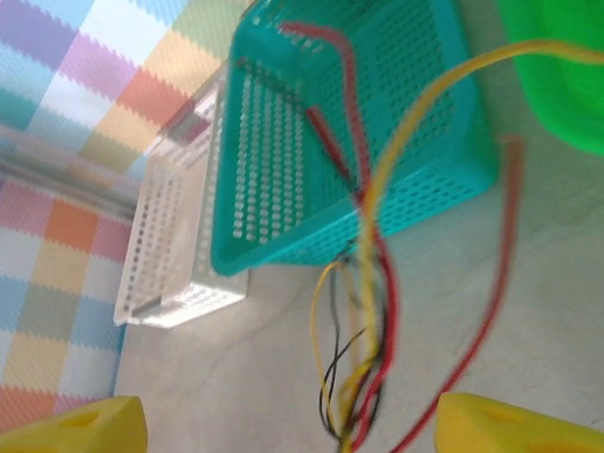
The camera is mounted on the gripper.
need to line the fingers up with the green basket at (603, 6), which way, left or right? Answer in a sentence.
In this image, the green basket at (603, 6) sits on the gripper's right.
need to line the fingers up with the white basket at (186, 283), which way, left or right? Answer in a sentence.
In this image, the white basket at (186, 283) sits on the gripper's left.
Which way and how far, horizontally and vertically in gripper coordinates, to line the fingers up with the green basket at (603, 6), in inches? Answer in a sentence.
In gripper coordinates, pointing the fingers straight at the green basket at (603, 6) calls for a shift of 8.5 inches to the right and 3.2 inches up.
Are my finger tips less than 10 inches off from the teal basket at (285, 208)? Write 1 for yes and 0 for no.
0
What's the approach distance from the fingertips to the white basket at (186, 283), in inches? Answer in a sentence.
In the pointing direction, the distance still to close between the jaws and the white basket at (186, 283) is 14.0 inches.
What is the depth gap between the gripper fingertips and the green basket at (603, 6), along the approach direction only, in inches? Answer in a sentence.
The forward distance from the fingertips along the gripper's pointing direction to the green basket at (603, 6) is 11.2 inches.
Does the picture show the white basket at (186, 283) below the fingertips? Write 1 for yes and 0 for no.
0.
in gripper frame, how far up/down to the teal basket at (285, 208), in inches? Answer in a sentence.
The TCP, moving up or down in the gripper frame to center on the teal basket at (285, 208), needs to go 4.1 inches down.
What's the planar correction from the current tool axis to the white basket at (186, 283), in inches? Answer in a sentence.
To center the white basket at (186, 283) on the tool axis, the gripper moves 4.1 inches to the left and 7.2 inches down.
